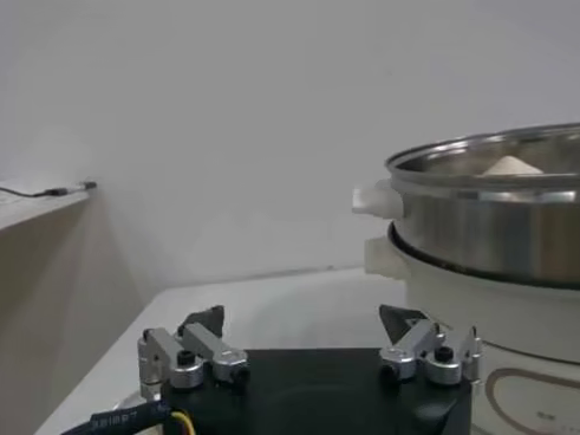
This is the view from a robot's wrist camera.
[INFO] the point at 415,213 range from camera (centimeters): 32.5
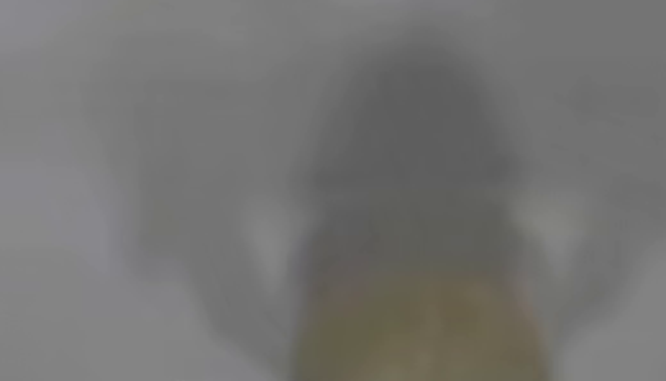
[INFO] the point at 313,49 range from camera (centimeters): 24.4
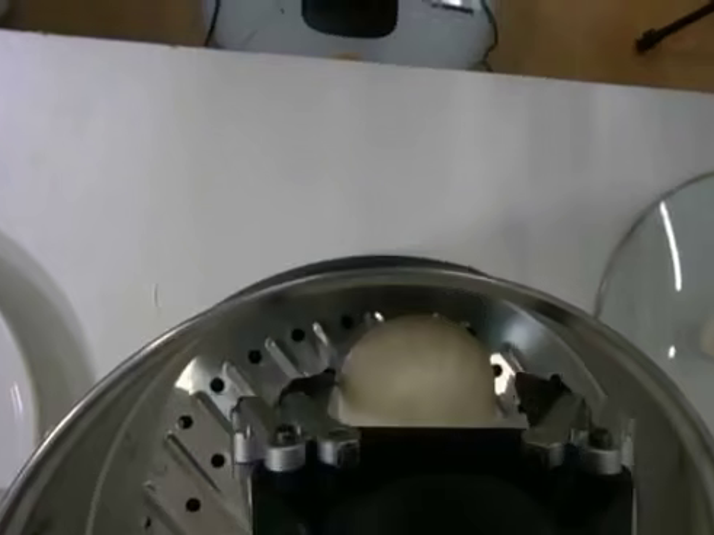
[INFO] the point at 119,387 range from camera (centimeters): 17.3
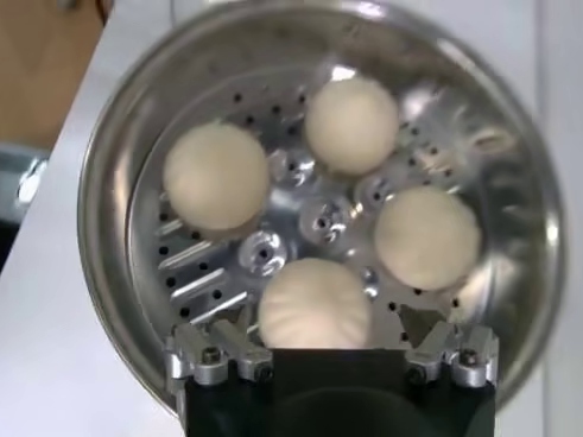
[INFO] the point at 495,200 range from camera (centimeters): 29.0
